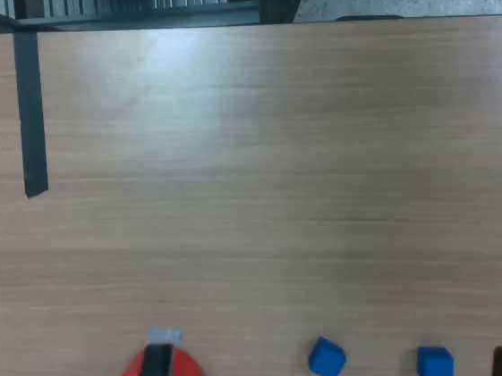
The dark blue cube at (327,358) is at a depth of 50.3 cm.
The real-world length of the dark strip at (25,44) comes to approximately 15.4 cm.
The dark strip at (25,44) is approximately 2.2 cm in width.
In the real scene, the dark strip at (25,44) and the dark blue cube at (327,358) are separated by 40.6 cm, point to point.
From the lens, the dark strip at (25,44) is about 52.1 cm away.
